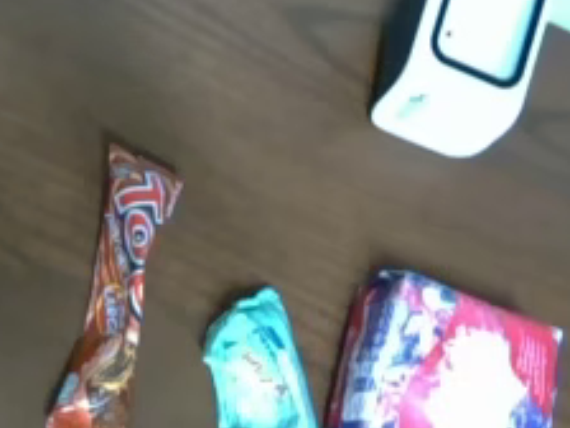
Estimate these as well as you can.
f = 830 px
| measured depth of the spot at pixel [428, 363] | 48.7 cm. |
| real distance the spot at pixel [179, 312] to the spot at pixel [428, 363] | 14.5 cm. |
| distance the spot at pixel [232, 70] to the spot at pixel [156, 171] | 11.4 cm. |
| 3D distance between the spot at pixel [103, 192] and the spot at pixel [227, 245] | 8.5 cm. |
| distance from camera to the spot at pixel [227, 245] | 52.1 cm. |
| depth of the spot at pixel [179, 312] | 49.2 cm. |
